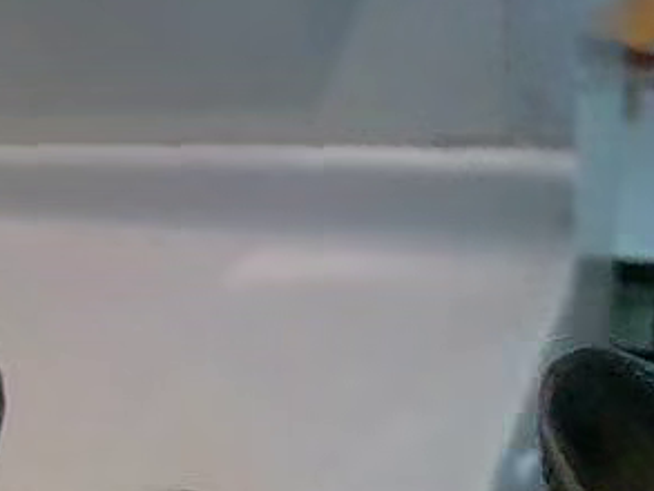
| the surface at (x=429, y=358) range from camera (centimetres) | 27.6 |
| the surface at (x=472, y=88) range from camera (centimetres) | 29.7 |
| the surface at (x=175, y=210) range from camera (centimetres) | 35.4 |
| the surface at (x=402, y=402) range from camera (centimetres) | 25.8 |
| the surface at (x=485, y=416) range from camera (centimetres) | 25.0 |
